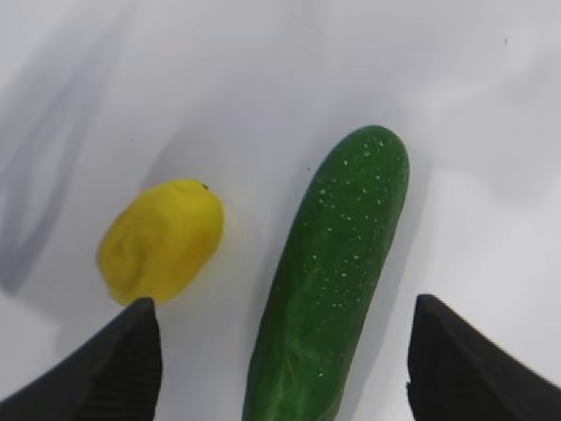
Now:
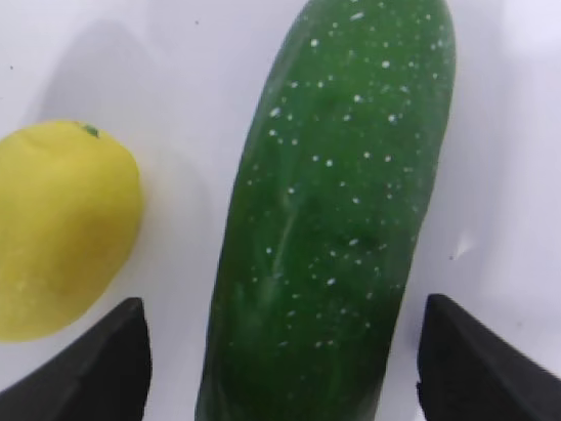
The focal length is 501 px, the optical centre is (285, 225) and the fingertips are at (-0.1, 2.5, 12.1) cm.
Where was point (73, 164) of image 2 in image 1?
[198, 203]
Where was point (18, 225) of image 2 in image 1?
[166, 234]
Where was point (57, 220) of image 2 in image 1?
[187, 234]
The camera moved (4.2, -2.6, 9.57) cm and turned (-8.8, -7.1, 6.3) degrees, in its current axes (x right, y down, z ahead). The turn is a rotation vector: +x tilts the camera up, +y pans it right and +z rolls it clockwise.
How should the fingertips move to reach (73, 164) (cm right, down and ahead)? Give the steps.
Match in image 1: (198, 203)
Lens distortion: small
Corrected for the turn = (198, 203) rotated by (8.8, 7.1, -6.3) degrees = (254, 132)
Parallax in x = 254 - 73 = 181 px
Pixels from centre = 254 - 285 = -31 px
Depth = (focal length × move right - pixels from centre × move ahead) / parallax = (501 × 4.2 - (-31) × 9.57) / 181 = (2104.2 - (-296.67)) / 181 = 2400.87 / 181 = 13.3 cm
Right of the camera = (x - centre x) × depth / focal length = (73 - 285) × 13.3 / 501 = -5.6 cm
Down from the camera = (y - centre y) × depth / focal length = (164 - 225) × 13.3 / 501 = -1.6 cm
Offset = (right, down, depth) - fingertips = (-5.6, -1.6, 13.3) - (-0.1, 2.5, 12.1) = (-5.5, -4.1, 1.2) cm
Between the fingers? no
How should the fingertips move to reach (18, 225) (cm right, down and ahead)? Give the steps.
Match in image 1: (166, 234)
Lens distortion: small
Corrected for the turn = (166, 234) rotated by (8.8, 7.1, -6.3) degrees = (227, 167)
Parallax in x = 227 - 18 = 209 px
Pixels from centre = 227 - 285 = -58 px
Depth = (focal length × move right - pixels from centre × move ahead) / parallax = (501 × 4.2 - (-58) × 9.57) / 209 = (2104.2 - (-555.06)) / 209 = 2659.26 / 209 = 12.7 cm
Right of the camera = (x - centre x) × depth / focal length = (18 - 285) × 12.7 / 501 = -6.8 cm
Down from the camera = (y - centre y) × depth / focal length = (225 - 225) × 12.7 / 501 = 0.0 cm
Offset = (right, down, depth) - fingertips = (-6.8, 0.0, 12.7) - (-0.1, 2.5, 12.1) = (-6.7, -2.5, 0.6) cm
Between the fingers? no
